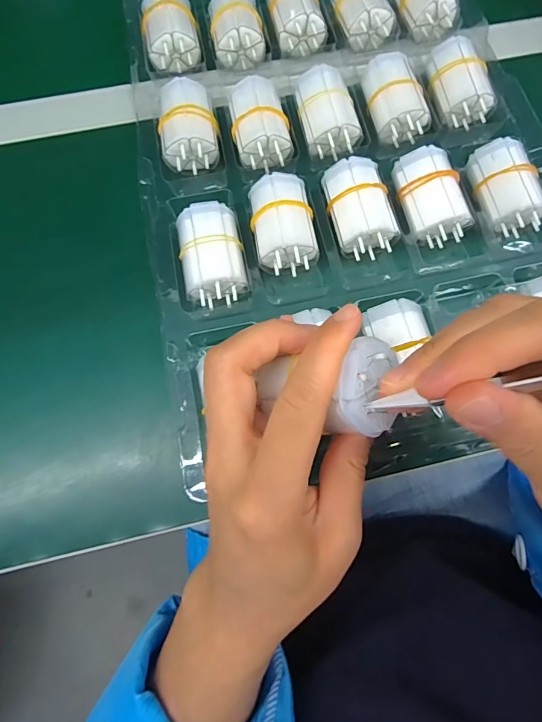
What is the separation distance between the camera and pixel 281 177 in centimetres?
26.1

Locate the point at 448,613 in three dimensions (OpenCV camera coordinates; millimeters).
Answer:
(94, 131, 236)

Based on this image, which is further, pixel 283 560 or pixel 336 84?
pixel 336 84

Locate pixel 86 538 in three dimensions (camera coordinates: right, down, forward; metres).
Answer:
(-0.104, 0.098, 0.257)

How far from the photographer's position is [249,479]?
0.154 meters

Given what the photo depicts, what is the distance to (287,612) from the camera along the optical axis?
180 millimetres

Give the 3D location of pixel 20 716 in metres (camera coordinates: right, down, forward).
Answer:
(-0.399, 0.560, 0.766)

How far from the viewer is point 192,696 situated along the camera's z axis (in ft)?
0.665

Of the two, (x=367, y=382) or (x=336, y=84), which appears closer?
(x=367, y=382)

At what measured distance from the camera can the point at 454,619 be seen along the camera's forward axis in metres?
0.232

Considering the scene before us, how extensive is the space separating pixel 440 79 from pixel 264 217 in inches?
6.91

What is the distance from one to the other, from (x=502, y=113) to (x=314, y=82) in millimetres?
140

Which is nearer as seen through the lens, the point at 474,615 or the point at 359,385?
the point at 359,385

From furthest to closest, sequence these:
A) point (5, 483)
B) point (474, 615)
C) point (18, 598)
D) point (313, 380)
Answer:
point (18, 598), point (5, 483), point (474, 615), point (313, 380)

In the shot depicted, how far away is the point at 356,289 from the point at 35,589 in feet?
2.621

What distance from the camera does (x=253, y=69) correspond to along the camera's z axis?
309 mm

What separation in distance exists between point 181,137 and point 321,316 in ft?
0.512

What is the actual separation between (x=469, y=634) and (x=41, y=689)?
2.704 ft

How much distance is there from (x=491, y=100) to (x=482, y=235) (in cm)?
10.0

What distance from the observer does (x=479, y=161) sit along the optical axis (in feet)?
0.873

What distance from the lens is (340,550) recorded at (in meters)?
0.177

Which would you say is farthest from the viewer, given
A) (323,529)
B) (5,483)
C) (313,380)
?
(5,483)

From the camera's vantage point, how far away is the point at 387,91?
10.62 inches
